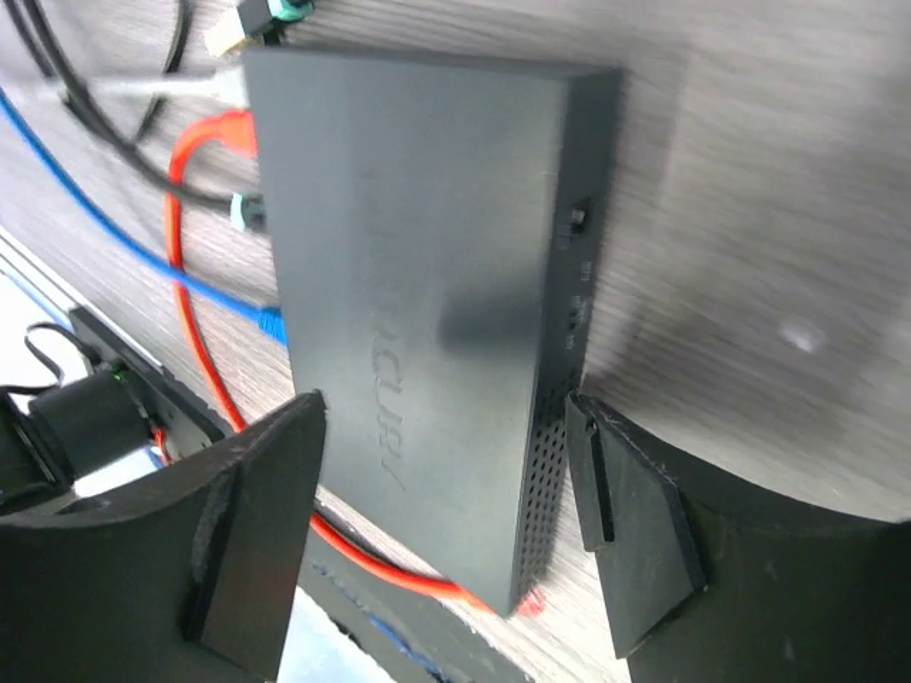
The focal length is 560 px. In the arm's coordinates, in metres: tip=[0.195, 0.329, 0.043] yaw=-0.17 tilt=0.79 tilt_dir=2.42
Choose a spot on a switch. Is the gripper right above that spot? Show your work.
Switch: at (427, 271)
Going straight down, the gripper lands at: (449, 406)
Offset right in the picture ≈ -0.005 m
Offset up in the picture ≈ 0.038 m
Picture right, in the arm's axes = (cos(yaw), sin(yaw)) = (cos(-0.17), sin(-0.17)) = (0.986, -0.169)
Picture up, in the arm's axes = (-sin(yaw), cos(yaw)) = (0.169, 0.986)
Move = offset right × picture right + offset up × picture up = -0.005 × (0.986, -0.169) + 0.038 × (0.169, 0.986) = (0.001, 0.038) m
New position = tip + move = (0.195, 0.329) + (0.001, 0.038) = (0.196, 0.367) m
Distance to move = √(0.001² + 0.038²) = 0.038 m
Lined up (within 0.02 m)? 0.038 ≥ 0.02, so no
